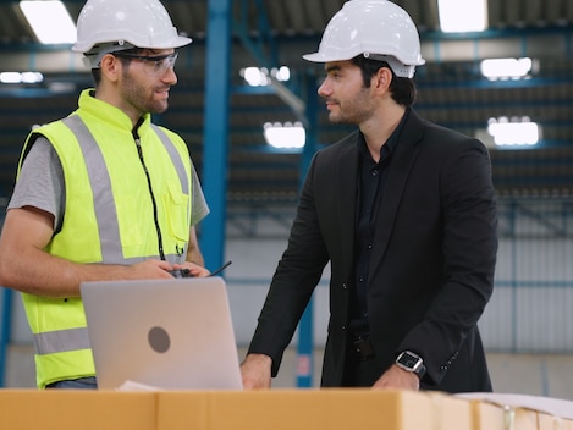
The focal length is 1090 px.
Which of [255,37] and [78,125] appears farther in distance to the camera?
[255,37]

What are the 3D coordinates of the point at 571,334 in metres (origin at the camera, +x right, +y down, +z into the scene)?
(7.33, 3.07, 28.20)

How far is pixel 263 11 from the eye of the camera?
1836 centimetres

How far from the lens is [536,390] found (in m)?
28.3

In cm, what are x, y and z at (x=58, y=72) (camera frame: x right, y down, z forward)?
(-424, -264, 2014)

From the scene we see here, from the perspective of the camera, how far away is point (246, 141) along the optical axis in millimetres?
25954

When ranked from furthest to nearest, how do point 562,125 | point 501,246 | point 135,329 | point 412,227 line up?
point 501,246 → point 562,125 → point 412,227 → point 135,329

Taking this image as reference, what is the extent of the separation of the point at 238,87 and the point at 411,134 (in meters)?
18.3

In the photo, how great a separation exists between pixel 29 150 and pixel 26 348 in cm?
2751

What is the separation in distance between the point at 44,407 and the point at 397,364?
1.30 m

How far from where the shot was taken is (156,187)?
13.9 feet

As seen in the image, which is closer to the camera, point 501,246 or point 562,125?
point 562,125

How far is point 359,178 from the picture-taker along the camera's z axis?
4.11 metres

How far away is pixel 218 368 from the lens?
286 centimetres

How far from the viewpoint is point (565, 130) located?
24447mm

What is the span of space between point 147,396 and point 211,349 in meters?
0.42

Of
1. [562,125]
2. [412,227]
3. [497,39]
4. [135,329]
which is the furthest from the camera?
[562,125]

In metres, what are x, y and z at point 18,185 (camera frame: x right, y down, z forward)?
(-0.97, -0.11, 3.92)

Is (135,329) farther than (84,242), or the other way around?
(84,242)

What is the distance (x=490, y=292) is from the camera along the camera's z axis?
3748 millimetres

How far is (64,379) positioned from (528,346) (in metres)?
25.8

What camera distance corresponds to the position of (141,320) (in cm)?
290

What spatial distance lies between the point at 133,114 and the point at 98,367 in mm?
1548
